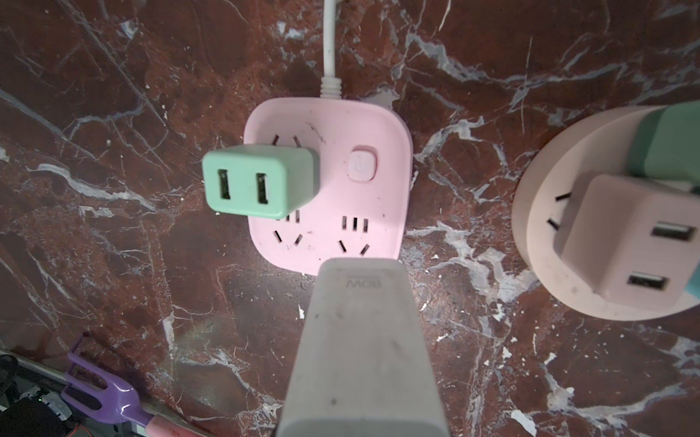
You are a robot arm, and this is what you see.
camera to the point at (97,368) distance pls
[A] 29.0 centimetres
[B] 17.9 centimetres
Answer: A
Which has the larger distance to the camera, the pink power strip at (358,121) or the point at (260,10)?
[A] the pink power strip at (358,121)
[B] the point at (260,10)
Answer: B
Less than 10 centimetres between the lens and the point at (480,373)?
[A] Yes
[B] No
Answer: B
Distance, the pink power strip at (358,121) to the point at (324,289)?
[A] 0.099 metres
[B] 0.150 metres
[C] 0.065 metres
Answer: A
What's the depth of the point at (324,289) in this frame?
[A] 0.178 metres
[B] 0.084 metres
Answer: B
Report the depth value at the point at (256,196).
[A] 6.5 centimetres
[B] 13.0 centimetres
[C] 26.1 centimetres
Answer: B
